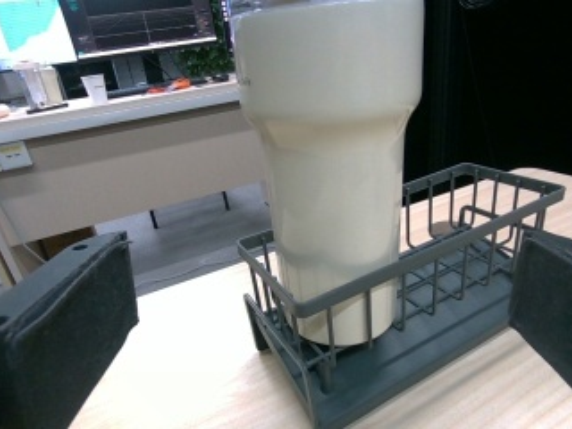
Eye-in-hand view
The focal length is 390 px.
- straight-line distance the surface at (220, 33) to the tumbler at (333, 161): 1.824 m
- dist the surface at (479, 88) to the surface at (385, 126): 1.303 m
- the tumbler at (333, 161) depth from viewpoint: 0.189 m
